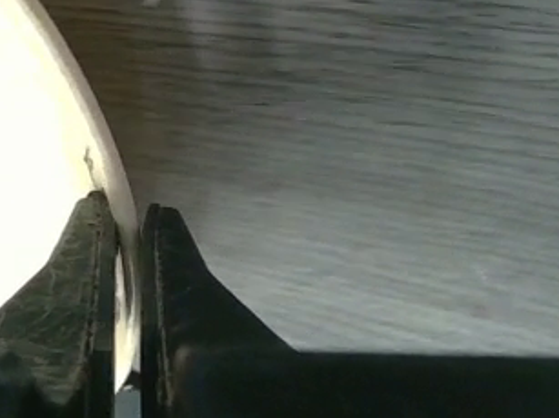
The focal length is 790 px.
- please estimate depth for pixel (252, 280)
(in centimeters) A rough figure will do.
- 17 cm
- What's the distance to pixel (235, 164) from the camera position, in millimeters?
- 156 mm
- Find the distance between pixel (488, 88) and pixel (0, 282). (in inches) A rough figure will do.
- 5 in
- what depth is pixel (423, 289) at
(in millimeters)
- 160 mm
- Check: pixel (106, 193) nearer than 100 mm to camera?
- no
